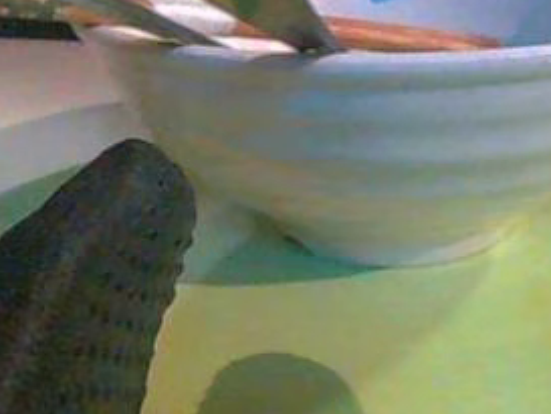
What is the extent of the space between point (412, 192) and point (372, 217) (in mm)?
15

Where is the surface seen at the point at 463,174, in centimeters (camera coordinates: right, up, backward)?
(3.7, 0.6, -15.8)

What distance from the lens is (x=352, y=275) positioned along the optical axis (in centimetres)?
20.4

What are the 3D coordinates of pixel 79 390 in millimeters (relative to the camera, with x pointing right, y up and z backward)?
(-16, -15, -74)

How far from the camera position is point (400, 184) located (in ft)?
0.528

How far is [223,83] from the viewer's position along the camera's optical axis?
6.01 inches

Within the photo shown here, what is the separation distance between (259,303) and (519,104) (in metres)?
0.081

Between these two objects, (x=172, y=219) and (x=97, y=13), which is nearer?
(x=172, y=219)

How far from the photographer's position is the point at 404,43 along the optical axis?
0.224 m

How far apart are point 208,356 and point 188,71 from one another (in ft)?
0.204

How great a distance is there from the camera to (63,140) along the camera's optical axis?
337 mm

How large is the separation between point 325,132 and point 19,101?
0.281m

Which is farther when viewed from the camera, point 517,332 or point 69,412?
point 517,332

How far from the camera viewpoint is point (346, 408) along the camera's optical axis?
161 millimetres

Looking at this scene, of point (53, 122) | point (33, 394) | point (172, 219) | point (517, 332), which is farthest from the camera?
point (53, 122)

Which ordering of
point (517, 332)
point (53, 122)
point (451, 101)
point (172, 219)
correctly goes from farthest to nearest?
1. point (53, 122)
2. point (517, 332)
3. point (451, 101)
4. point (172, 219)

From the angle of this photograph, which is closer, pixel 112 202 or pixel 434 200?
pixel 112 202

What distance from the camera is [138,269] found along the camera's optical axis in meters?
0.089

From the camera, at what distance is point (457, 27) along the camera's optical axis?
0.878 ft

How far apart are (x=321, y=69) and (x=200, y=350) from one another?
7.1 centimetres

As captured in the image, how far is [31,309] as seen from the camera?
0.070 metres

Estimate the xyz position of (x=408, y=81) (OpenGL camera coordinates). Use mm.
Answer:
(23, 22, -141)

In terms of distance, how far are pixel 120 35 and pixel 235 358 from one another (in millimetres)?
71
